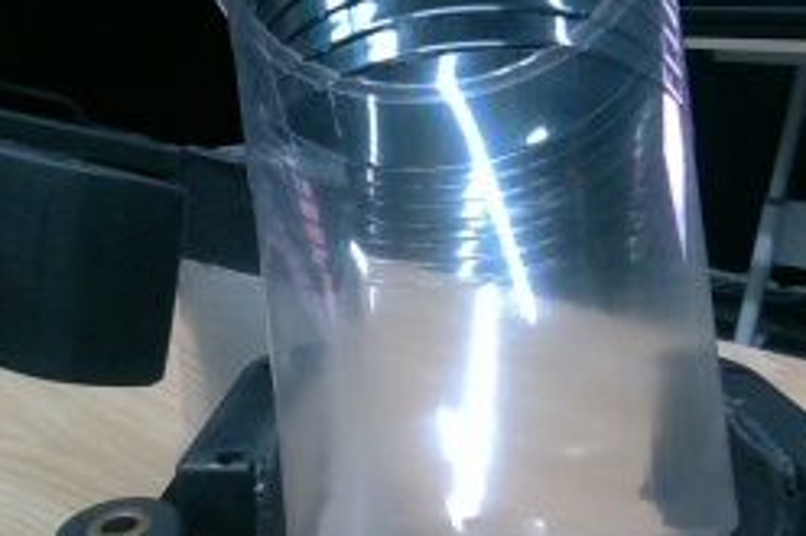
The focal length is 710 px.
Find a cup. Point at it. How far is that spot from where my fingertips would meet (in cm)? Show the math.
Where the fingertips would meet: at (477, 410), depth ≈ 11.2 cm
Cup: at (482, 306), depth ≈ 7.8 cm
Forward = object depth − fingertip depth = 7.8 − 11.2 = -3.4 cm
Right of the fingertips ≈ -0.2 cm
Down from the fingertips ≈ -1.3 cm
Distance = √(forward² + right² + down²) = √((-3.4)² + (-0.2)² + (-1.3)²) = 3.6 cm
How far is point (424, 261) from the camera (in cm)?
7.8
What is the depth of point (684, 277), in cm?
8.1
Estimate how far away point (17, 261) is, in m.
0.070
